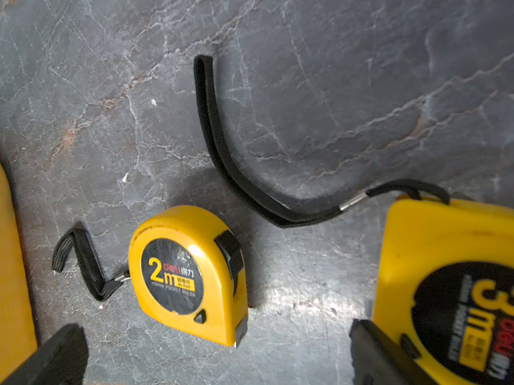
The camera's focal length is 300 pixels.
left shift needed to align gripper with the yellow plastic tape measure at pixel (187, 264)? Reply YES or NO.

YES

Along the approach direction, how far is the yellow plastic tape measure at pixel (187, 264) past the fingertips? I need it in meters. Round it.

0.04 m

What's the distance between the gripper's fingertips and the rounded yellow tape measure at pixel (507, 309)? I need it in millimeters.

82 mm

